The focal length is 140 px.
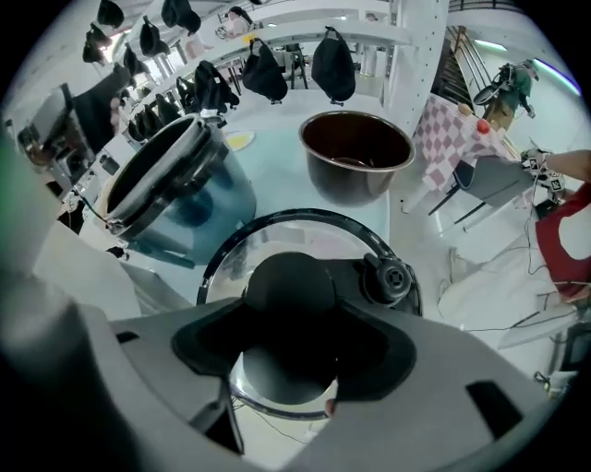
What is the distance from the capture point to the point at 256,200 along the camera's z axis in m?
0.32

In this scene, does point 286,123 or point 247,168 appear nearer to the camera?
point 247,168

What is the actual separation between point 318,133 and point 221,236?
29.7cm

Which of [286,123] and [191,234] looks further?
[286,123]

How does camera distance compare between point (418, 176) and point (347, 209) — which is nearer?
point (347, 209)

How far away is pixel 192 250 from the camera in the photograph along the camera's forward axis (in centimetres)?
20.4

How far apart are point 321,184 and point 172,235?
26.5 cm

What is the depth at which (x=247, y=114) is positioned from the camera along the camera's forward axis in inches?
24.00

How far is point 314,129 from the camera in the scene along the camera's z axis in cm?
26.2

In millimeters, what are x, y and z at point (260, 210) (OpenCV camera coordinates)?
(-80, -50, 320)

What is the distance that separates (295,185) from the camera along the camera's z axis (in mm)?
340

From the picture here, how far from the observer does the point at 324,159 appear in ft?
0.60

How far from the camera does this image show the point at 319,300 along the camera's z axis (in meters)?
0.09

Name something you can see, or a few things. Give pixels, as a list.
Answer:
- small round black valve (387,276)

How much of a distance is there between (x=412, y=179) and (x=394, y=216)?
0.50 meters

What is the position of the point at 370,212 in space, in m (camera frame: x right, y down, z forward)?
(0.170, -0.043, 0.287)

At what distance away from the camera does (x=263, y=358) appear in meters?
0.08

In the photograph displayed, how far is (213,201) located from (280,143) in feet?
1.21
